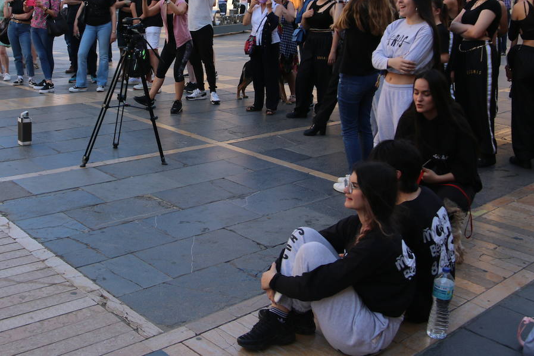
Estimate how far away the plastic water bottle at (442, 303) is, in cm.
319.7
